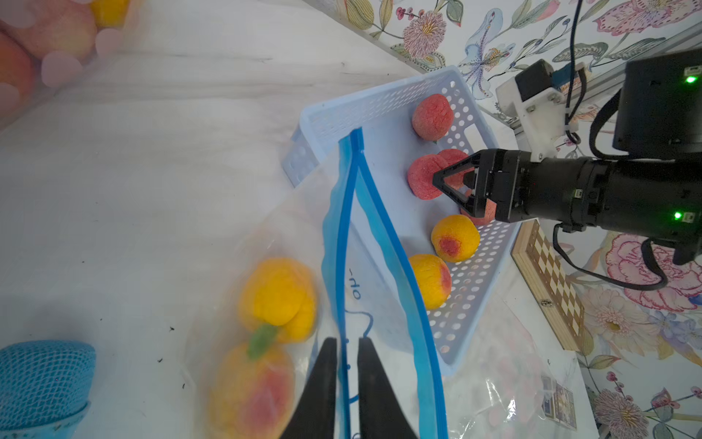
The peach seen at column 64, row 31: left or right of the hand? Should be left.
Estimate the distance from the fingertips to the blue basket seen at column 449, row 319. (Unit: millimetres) It measures 215 mm.
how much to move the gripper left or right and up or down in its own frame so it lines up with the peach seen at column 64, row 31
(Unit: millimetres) It's 189 mm to the left and 116 mm up in the gripper's frame.
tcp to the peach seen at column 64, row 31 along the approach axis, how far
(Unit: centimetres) The peach seen at column 64, row 31 is 13.5 cm ahead.
